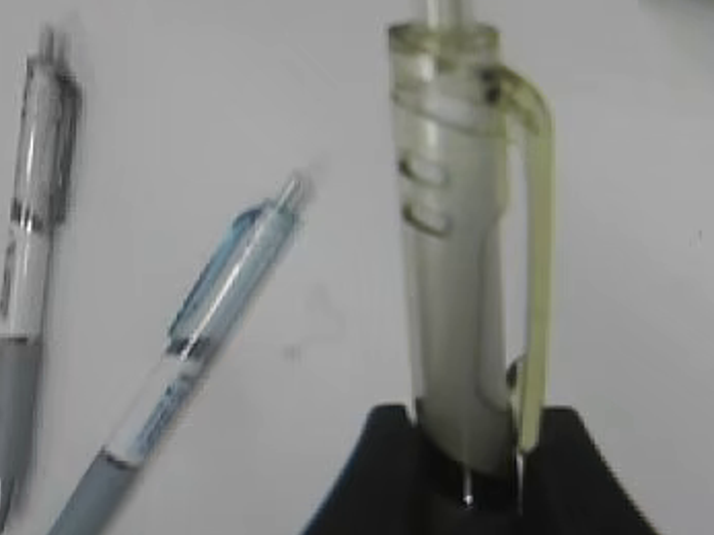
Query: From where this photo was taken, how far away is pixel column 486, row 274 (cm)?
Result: 10.4 centimeters.
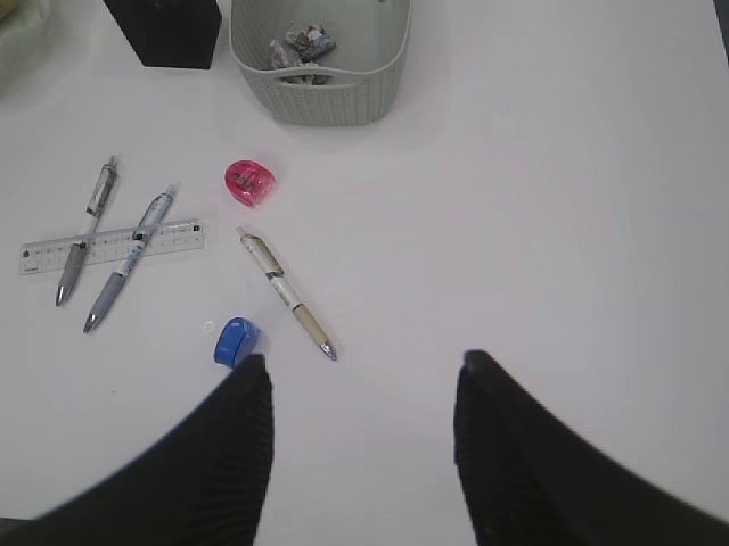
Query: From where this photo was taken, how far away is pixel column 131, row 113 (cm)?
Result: 56.1 centimeters.
